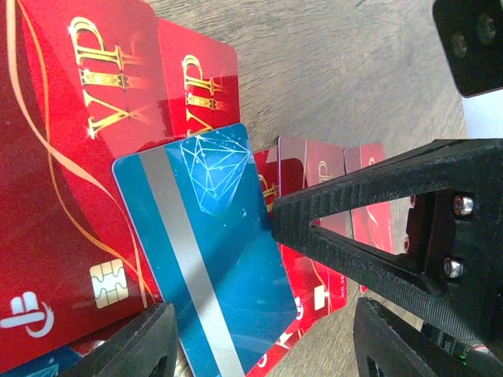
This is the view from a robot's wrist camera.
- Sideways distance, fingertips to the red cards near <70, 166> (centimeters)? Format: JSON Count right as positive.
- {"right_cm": -4.7}
